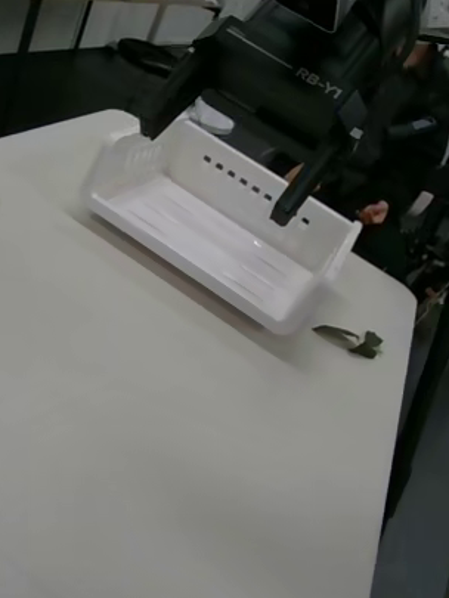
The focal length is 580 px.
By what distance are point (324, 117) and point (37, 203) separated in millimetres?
551

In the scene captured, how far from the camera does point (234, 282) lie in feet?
2.840

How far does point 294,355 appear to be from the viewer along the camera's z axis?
805mm

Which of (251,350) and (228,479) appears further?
(251,350)

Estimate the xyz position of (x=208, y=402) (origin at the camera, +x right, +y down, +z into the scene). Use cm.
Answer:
(-1.8, 11.6, 65.6)

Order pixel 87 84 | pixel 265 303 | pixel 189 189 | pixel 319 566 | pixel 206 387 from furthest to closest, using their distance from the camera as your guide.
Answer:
pixel 87 84
pixel 189 189
pixel 265 303
pixel 206 387
pixel 319 566

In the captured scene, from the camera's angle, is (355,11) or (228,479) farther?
(228,479)

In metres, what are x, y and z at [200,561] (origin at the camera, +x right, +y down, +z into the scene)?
(-0.021, 0.226, 0.502)

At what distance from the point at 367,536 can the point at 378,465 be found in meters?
0.111

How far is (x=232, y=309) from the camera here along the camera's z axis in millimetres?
820

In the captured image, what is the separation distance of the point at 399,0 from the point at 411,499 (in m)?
1.760

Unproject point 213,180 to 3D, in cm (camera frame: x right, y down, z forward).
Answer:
(-2.0, -20.7, 100.8)

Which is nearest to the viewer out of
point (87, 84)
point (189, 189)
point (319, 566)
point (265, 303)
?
point (319, 566)

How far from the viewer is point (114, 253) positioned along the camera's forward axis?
79.4 cm

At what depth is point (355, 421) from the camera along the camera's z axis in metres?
0.753

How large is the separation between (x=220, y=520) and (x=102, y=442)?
5.20 inches

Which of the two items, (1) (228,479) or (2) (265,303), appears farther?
(2) (265,303)

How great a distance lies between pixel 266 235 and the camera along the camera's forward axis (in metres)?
1.008

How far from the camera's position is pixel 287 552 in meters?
0.551

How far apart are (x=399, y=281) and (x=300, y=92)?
90.9 cm

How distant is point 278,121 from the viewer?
0.379 meters

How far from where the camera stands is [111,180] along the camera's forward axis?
2.804ft

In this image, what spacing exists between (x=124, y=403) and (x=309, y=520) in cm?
22.0
